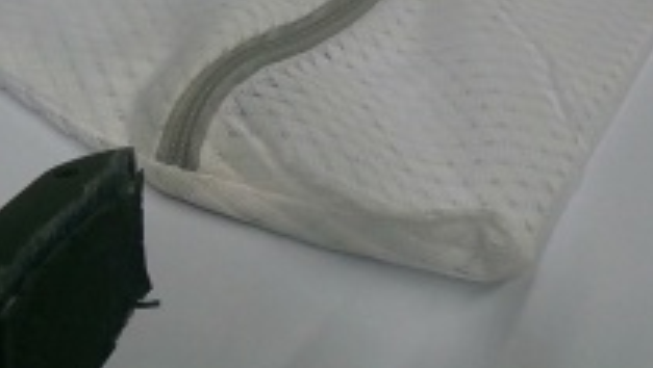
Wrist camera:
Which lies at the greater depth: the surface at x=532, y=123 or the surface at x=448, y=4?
the surface at x=448, y=4

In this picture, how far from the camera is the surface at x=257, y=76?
around 179 millimetres

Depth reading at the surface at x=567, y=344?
around 151 millimetres

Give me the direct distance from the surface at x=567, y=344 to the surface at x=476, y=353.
around 21 millimetres

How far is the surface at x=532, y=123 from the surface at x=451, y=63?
around 31 millimetres

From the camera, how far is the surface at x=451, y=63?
around 202 millimetres

